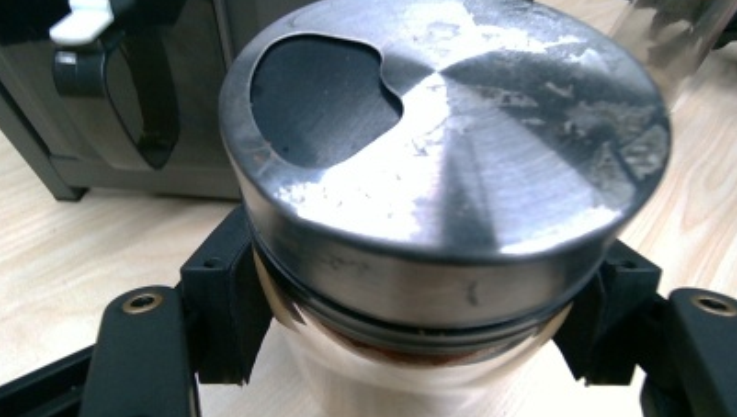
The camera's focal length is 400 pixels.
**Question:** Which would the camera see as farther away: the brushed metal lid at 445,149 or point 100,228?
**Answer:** Point 100,228.

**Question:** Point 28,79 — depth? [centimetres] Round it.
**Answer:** 17 centimeters.

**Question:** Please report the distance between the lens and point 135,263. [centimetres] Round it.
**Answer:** 20 centimeters.

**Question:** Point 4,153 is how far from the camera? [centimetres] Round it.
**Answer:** 24 centimeters.

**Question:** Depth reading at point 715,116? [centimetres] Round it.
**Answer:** 30 centimeters.

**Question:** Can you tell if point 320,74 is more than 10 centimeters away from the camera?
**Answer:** No.

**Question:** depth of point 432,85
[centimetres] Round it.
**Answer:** 6 centimeters.

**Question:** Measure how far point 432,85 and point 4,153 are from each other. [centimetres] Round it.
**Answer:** 29 centimeters.

